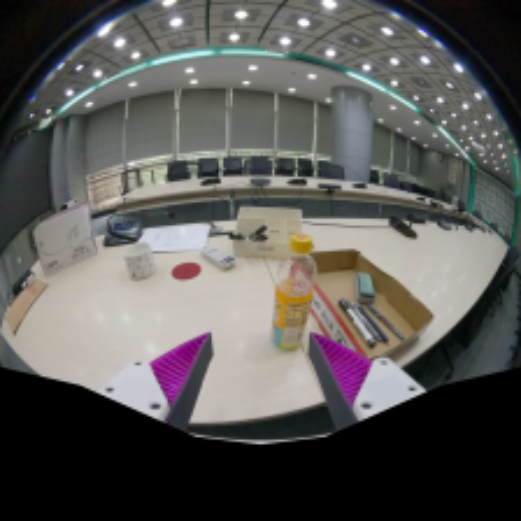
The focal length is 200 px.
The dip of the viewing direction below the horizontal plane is 30 deg.
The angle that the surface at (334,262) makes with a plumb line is 5 deg.
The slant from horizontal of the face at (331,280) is 1 deg.
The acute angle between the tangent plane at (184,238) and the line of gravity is 86 deg.
